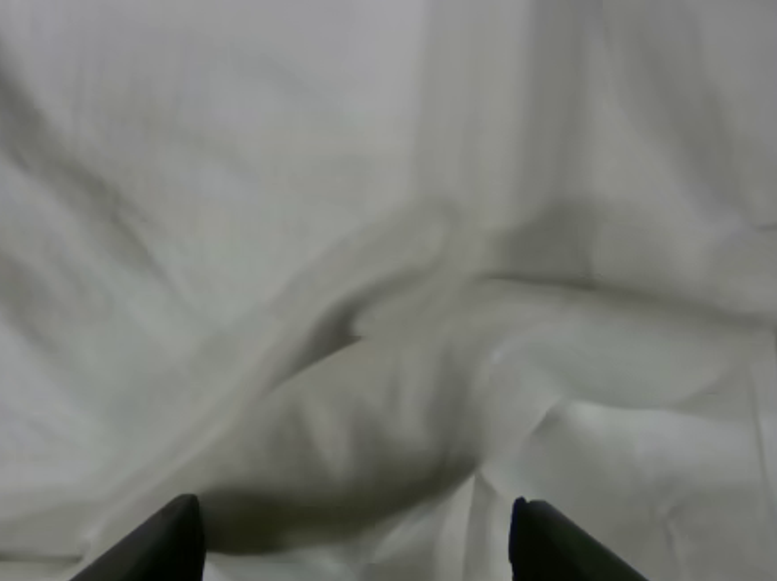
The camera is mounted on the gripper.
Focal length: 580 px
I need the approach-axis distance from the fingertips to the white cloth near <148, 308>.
0.064 m

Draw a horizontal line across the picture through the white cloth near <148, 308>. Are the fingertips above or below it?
Below

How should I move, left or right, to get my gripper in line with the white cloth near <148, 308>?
Left

